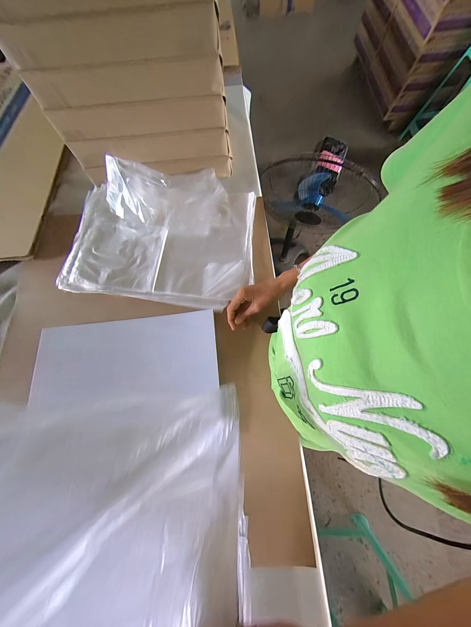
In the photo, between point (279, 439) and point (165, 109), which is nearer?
point (279, 439)

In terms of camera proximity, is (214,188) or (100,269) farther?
(214,188)

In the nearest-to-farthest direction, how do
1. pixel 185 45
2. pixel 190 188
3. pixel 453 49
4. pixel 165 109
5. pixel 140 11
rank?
pixel 140 11 → pixel 185 45 → pixel 165 109 → pixel 190 188 → pixel 453 49

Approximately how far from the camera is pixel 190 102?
489 millimetres

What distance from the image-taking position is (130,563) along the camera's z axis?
23.7 centimetres

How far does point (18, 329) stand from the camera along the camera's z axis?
0.541m

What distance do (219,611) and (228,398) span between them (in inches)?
9.08

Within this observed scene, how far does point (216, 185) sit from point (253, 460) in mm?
673

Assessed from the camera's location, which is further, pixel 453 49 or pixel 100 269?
pixel 453 49

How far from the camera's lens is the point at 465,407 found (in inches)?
5.25

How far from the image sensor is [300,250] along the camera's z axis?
58.96 inches

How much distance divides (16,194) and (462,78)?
2825 mm

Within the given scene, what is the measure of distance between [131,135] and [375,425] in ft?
2.370

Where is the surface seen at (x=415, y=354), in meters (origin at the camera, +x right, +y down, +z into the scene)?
(0.124, 0.028, 0.155)

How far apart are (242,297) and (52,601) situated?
0.419 m

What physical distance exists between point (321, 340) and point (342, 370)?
36 millimetres

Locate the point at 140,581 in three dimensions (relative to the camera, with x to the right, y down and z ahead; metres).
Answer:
(-0.099, 0.282, 0.237)

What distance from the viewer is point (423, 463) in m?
0.150

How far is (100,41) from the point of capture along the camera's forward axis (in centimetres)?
39.2

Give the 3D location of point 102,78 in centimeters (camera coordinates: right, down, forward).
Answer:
(-26.1, -46.1, 44.2)

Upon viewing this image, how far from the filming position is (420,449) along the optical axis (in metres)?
0.152

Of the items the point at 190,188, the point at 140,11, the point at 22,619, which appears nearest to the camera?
the point at 22,619

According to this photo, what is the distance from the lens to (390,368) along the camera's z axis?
0.170 meters
